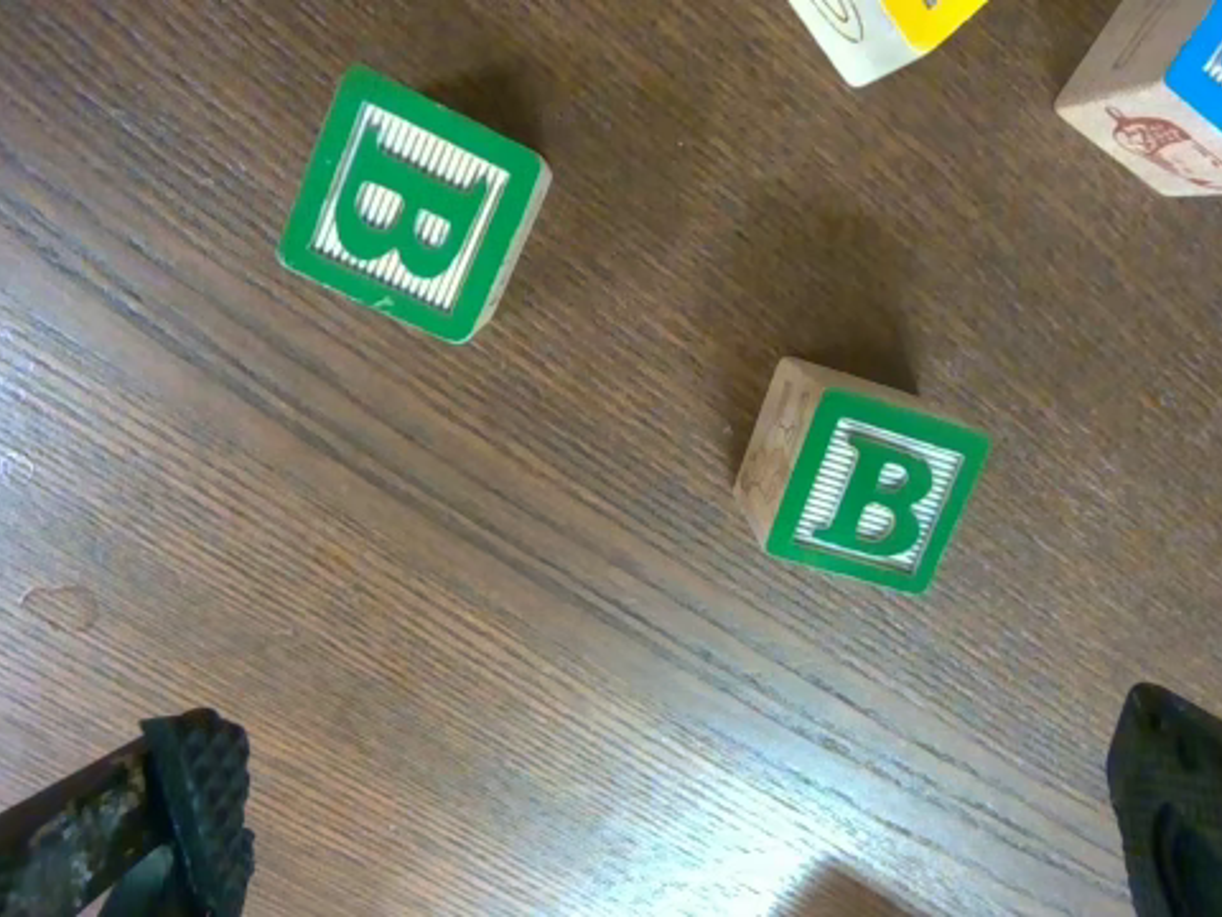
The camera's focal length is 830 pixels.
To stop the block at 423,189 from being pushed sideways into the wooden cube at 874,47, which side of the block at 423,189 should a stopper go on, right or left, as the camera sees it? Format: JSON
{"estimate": "right"}

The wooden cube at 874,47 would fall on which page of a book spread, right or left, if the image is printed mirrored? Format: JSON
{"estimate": "left"}

